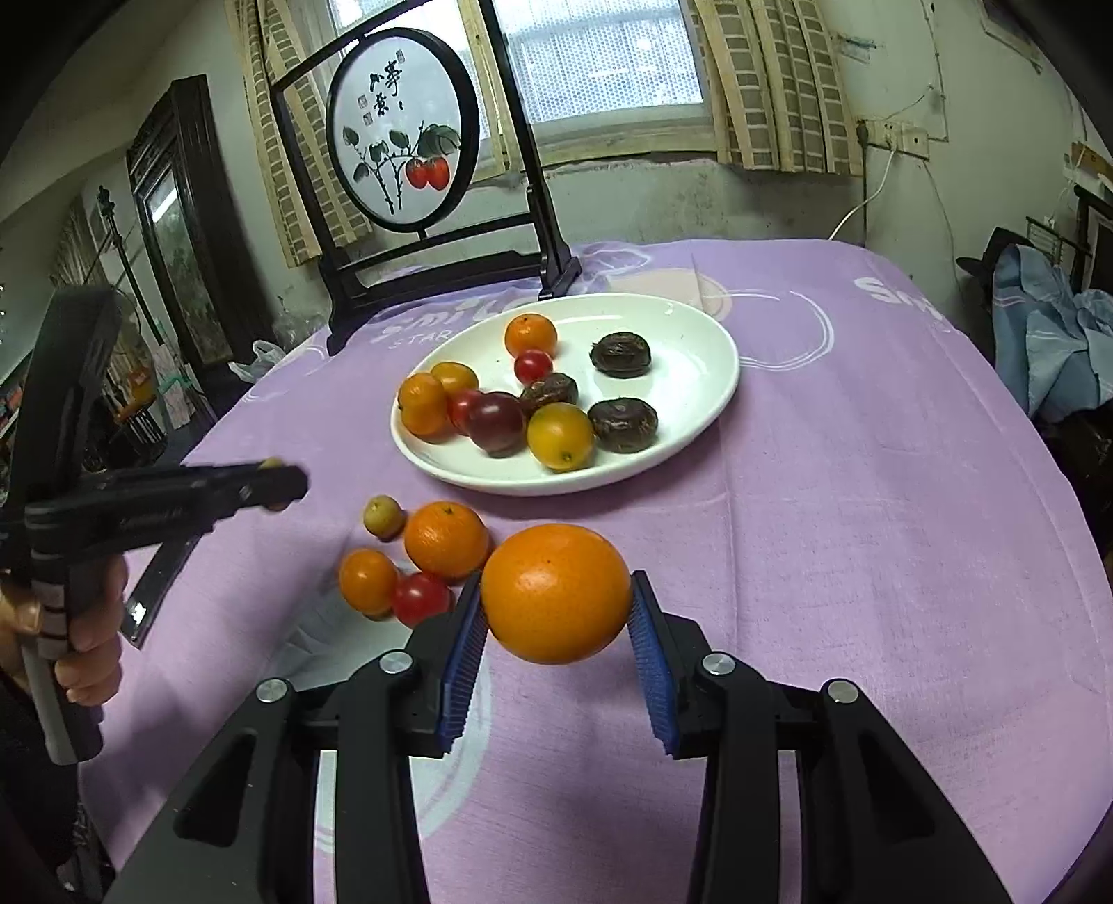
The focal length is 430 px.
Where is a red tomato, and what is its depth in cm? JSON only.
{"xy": [421, 599], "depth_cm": 19.2}
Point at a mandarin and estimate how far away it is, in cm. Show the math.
Position in the image: (446, 539)
Edge pixels: (414, 565), (477, 516)
Size in the image = √((477 − 414)² + (565 − 516)²) = 80 px
Physical size ≈ 4.2 cm
Distance = focal length × physical size / size in the image = 430 × 4.2 / 80 = 22.6 cm
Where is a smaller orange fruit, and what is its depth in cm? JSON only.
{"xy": [367, 581], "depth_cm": 20.3}
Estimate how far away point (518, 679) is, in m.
0.18
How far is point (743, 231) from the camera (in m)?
0.90
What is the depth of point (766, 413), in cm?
25.6
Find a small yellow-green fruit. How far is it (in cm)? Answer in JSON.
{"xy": [383, 517], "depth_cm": 24.6}
